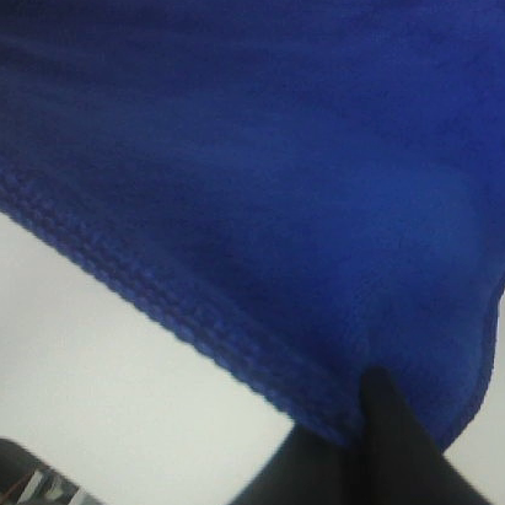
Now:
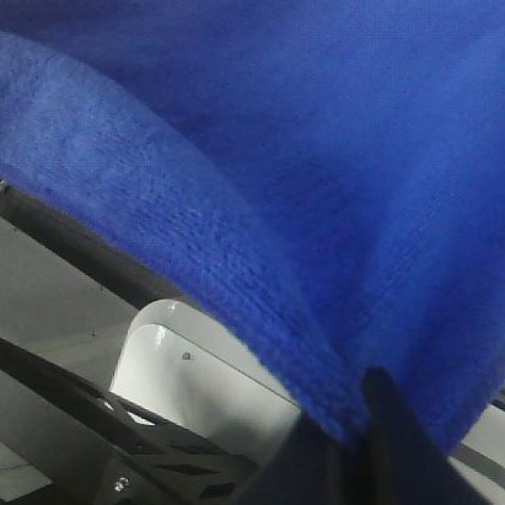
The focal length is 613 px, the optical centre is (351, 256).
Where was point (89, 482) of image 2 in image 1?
out of view
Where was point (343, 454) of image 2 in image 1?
on the gripper
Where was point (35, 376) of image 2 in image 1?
out of view
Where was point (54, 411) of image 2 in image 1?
out of view
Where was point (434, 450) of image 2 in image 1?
on the gripper
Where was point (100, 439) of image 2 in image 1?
out of view
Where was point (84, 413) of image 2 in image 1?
out of view
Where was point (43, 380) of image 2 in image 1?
out of view
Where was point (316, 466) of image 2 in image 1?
on the gripper
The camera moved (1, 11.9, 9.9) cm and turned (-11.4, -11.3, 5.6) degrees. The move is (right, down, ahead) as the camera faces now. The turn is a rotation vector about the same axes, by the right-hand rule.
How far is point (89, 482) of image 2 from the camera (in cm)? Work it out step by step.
Same point in image 1: out of view, so can't triangulate
Estimated depth ≈ 51.8 cm
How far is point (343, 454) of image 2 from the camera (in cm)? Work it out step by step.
Same point in image 1: it moves with the camera, so can't triangulate
Estimated depth ≈ 8.8 cm
